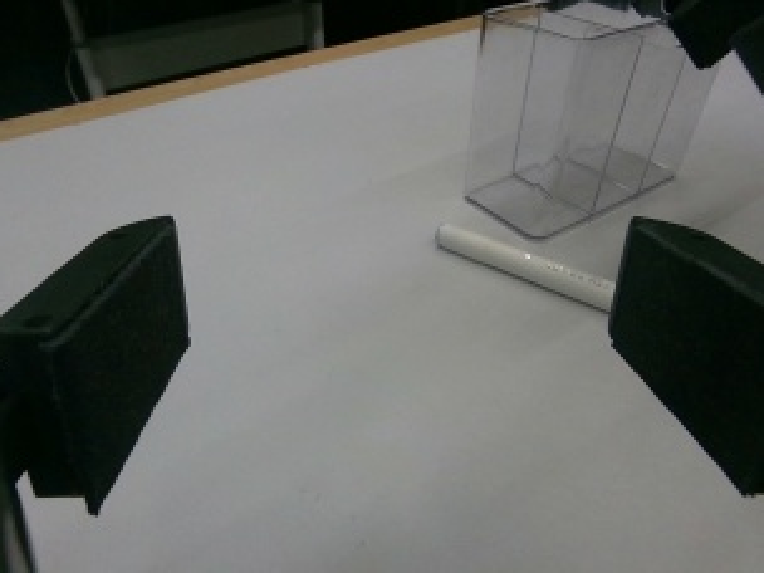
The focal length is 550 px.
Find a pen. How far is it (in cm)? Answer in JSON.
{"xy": [526, 265], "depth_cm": 25.8}
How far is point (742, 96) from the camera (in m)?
0.457
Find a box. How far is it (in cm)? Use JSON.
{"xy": [581, 94], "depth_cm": 24.5}
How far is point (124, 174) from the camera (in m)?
0.359
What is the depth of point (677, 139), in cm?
31.2
